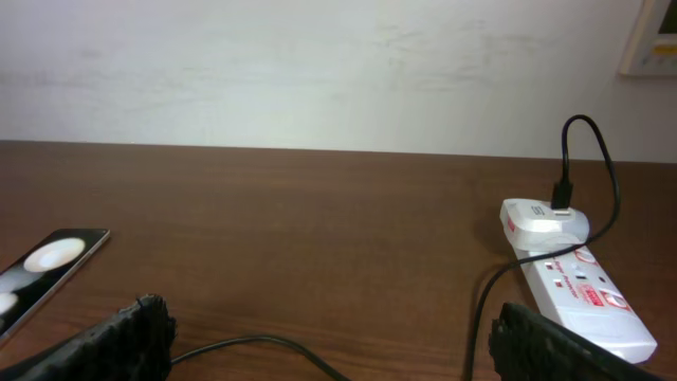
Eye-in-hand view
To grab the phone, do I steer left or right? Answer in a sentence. I'd say left.
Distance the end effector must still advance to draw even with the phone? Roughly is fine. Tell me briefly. 21cm.
